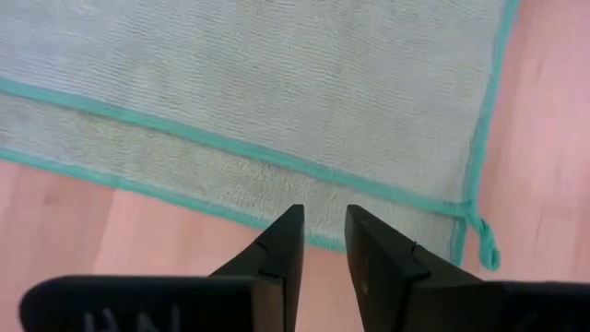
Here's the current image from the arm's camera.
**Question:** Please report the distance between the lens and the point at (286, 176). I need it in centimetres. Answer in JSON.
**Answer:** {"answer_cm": 15.4}

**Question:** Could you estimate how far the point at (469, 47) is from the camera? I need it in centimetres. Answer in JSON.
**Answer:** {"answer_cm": 16.0}

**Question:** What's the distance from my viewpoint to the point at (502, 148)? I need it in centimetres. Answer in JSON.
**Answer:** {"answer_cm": 15.9}

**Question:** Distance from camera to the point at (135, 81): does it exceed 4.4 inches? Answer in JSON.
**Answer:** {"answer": true}

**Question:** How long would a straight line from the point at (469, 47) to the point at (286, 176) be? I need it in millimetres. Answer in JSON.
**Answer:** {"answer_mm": 121}

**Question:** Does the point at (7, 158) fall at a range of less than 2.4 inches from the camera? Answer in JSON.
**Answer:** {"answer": false}

